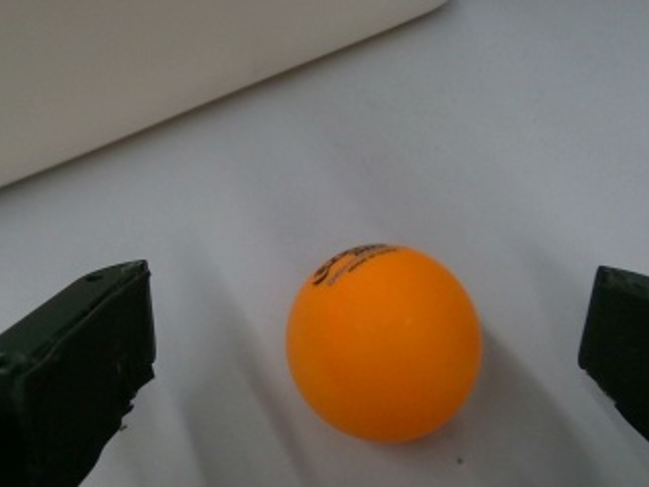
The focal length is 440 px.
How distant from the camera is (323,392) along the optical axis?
8.4 centimetres

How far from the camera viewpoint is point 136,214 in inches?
5.25

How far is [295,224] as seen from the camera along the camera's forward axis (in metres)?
0.132

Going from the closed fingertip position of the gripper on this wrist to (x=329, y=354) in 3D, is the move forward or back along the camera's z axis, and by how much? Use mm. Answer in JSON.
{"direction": "back", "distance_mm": 31}

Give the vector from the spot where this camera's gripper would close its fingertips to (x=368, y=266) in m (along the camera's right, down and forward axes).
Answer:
(0.000, -0.002, -0.028)

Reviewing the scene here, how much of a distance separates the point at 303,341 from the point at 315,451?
30 millimetres

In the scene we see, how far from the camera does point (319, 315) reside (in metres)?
0.084

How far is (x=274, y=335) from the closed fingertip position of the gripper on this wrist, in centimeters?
2.7

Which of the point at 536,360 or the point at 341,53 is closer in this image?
the point at 536,360

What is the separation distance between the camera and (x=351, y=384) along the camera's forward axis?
0.080 meters

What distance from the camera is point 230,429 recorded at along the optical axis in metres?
0.101

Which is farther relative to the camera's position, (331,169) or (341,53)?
(341,53)

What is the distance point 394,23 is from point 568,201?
0.091 m

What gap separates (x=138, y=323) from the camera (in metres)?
0.070

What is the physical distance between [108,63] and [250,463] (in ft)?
0.354

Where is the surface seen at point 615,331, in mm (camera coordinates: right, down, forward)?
(50, 15, 76)

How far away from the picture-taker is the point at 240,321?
11.5 cm

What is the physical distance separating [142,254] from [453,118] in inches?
4.41

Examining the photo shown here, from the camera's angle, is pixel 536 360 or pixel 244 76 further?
pixel 244 76

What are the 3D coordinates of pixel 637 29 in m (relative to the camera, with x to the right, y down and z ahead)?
(0.131, -0.090, 0.184)

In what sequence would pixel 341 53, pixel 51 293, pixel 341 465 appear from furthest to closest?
1. pixel 341 53
2. pixel 51 293
3. pixel 341 465

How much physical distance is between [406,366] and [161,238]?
3.31 inches

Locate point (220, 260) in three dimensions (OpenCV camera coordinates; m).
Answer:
(-0.030, 0.005, 0.125)

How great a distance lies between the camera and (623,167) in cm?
14.4

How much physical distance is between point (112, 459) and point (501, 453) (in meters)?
0.087

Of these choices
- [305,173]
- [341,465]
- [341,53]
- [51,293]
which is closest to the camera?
[341,465]

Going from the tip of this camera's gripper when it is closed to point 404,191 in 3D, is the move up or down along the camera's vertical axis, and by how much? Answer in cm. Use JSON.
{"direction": "up", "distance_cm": 2.3}
